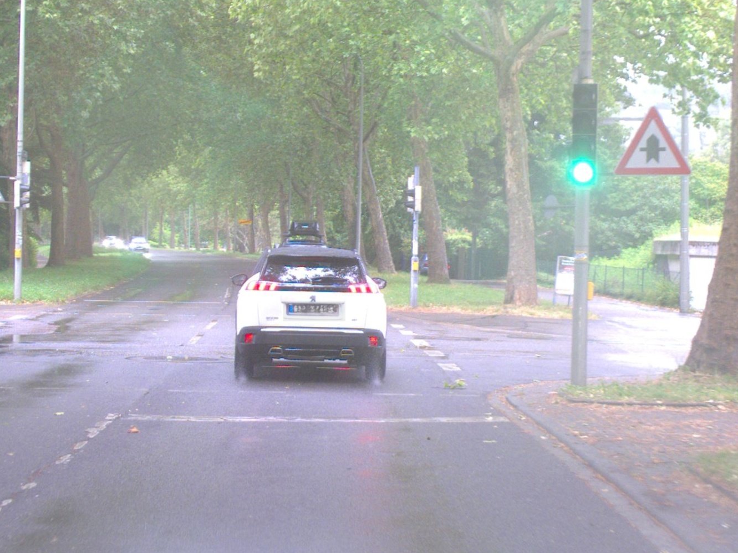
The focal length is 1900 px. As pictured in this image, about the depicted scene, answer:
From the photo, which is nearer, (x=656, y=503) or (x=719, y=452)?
(x=656, y=503)

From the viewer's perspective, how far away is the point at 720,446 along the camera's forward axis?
14.8 metres

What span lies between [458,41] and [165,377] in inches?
1194

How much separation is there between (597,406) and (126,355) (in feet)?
30.7

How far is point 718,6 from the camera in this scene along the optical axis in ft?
127

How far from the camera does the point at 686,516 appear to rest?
424 inches

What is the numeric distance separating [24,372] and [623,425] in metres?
8.48

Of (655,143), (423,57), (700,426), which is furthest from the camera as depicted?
(423,57)

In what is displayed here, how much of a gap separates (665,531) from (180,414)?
7.74 meters

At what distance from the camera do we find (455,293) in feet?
162

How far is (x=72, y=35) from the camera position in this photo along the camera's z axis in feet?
159

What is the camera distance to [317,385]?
21.3 meters

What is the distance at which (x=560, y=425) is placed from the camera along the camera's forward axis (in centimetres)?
1633

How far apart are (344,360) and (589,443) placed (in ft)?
23.8

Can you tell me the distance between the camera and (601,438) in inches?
603

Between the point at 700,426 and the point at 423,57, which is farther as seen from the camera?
the point at 423,57

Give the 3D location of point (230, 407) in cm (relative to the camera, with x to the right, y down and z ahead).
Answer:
(-131, 123, 1799)

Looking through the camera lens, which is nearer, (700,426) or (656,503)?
(656,503)

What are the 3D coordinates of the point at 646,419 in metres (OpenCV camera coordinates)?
(2.49, 1.28, 17.04)

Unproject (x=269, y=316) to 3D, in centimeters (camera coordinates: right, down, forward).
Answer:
(-111, 45, 2127)

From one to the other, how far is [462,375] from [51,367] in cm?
498

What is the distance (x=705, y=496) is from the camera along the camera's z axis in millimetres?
11757

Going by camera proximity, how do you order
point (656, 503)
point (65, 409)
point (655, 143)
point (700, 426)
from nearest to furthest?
point (656, 503)
point (700, 426)
point (65, 409)
point (655, 143)
